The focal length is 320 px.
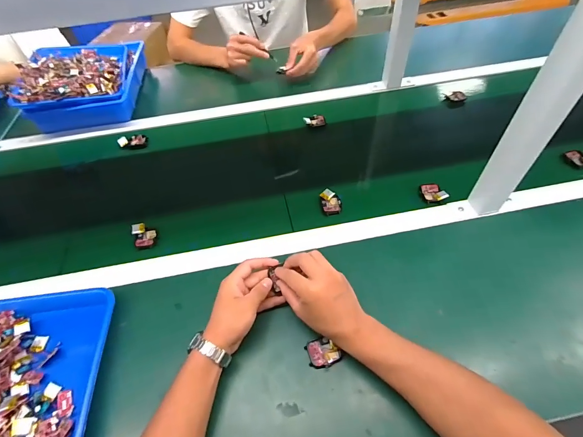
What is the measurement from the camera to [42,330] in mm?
474

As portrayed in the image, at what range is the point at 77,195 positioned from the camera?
99.5cm

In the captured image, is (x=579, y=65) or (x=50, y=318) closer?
(x=579, y=65)

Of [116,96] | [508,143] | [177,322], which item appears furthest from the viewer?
[116,96]

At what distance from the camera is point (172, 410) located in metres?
0.364

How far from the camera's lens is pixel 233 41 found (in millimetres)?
812

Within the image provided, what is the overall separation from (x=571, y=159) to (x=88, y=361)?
90.0 centimetres

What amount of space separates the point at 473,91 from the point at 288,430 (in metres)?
0.838

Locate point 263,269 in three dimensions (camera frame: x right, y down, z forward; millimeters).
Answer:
(-40, 73, 457)

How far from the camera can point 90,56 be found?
2.933 ft

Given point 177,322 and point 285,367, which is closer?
point 285,367

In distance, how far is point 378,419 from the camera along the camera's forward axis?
0.391 m

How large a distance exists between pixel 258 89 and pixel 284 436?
84.1cm

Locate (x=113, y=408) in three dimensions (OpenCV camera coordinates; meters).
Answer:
(-0.240, 0.257, 0.431)

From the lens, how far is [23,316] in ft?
1.579

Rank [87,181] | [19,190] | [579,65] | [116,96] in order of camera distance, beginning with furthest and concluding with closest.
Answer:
[87,181]
[19,190]
[116,96]
[579,65]

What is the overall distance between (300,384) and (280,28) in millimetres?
1013

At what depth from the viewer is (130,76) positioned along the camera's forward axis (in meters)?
0.812

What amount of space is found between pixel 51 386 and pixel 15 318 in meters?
0.130

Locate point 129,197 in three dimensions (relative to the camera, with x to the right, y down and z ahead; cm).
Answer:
(-57.6, -7.4, 113.5)

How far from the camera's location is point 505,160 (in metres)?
0.490

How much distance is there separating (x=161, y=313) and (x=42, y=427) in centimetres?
19.2

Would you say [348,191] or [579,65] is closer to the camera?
[579,65]
